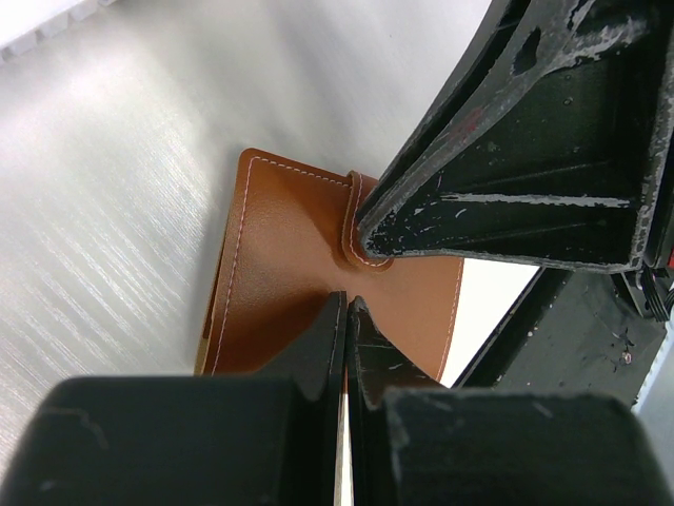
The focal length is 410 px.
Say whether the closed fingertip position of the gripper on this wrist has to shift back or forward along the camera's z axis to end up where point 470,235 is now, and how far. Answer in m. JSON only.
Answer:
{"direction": "back", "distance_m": 0.021}

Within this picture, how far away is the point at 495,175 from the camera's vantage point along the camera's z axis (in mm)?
112

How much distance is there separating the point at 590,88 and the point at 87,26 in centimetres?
13.8

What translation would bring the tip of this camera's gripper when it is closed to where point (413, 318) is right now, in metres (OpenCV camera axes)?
(0.028, 0.008, 0.020)

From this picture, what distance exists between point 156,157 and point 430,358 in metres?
0.131

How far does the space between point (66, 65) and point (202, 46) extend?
0.041m

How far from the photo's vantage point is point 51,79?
0.384 ft

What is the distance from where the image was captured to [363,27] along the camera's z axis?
171 mm

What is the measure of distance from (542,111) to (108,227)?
0.125 metres

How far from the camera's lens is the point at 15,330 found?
11.4 centimetres

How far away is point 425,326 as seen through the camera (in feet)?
0.565

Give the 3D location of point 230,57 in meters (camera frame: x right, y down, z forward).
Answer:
(-0.039, -0.069, 0.143)

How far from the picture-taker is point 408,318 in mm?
168

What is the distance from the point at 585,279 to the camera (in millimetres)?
254

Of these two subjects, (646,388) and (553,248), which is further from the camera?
(646,388)

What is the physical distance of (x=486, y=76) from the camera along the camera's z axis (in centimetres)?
9.8

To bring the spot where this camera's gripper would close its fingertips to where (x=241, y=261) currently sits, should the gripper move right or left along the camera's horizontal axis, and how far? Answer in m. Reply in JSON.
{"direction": "left", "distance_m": 0.034}

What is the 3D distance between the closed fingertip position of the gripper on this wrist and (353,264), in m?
0.016

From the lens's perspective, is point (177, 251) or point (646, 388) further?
point (646, 388)

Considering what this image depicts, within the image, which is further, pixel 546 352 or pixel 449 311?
pixel 546 352

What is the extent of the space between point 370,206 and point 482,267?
3.90 inches

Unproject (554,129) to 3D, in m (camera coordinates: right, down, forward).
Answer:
(0.051, -0.030, 0.099)

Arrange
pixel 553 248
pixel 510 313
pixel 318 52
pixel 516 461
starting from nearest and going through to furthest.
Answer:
pixel 516 461 < pixel 553 248 < pixel 318 52 < pixel 510 313

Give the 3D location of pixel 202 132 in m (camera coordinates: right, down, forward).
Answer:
(-0.047, -0.041, 0.139)

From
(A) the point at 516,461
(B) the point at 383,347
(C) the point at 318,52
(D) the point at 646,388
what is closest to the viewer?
(A) the point at 516,461

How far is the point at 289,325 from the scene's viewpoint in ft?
0.473

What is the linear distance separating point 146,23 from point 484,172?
11.5 cm
